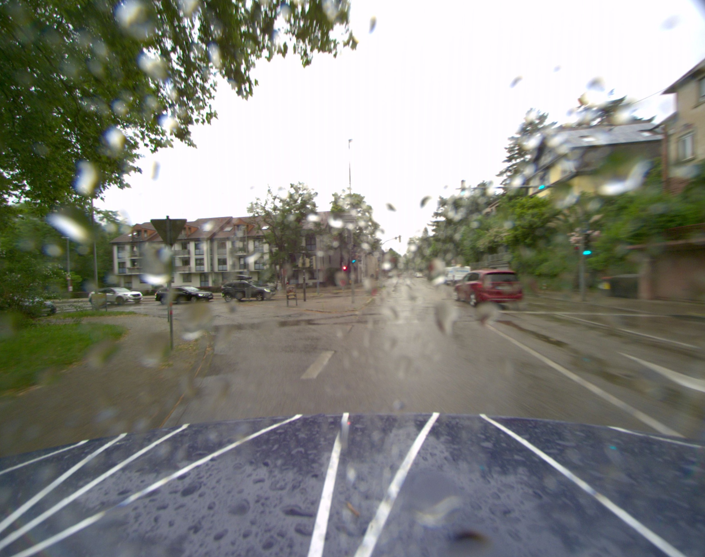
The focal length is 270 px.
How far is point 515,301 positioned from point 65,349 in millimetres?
13862

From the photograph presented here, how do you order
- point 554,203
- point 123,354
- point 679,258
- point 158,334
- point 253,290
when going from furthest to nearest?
point 554,203, point 253,290, point 679,258, point 158,334, point 123,354

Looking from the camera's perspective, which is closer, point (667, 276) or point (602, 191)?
point (667, 276)

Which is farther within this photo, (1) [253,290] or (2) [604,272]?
(1) [253,290]

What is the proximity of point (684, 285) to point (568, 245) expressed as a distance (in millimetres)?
11213

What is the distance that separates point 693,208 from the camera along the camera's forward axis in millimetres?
13338

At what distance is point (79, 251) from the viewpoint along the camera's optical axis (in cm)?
4614

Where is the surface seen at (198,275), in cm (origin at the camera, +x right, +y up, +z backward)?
(-2646, 51, -4495)

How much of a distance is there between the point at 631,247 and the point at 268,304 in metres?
20.8

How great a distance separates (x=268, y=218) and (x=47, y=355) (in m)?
30.0

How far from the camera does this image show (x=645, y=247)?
11667 mm

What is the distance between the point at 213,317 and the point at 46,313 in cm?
593

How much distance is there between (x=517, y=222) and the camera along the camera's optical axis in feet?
79.7

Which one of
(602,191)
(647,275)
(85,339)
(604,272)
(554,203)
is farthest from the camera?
(602,191)

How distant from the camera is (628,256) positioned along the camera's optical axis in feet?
46.4

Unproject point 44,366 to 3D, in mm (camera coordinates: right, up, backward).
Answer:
(-6199, -1772, -5189)

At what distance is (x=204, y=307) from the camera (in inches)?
723

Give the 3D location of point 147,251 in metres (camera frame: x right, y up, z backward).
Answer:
(-35.54, 4.67, -45.37)

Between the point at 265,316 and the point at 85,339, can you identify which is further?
the point at 265,316

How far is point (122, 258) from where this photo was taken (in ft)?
151

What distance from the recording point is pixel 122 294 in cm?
2282

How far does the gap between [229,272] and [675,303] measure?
158ft

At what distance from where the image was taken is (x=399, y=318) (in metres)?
10.2
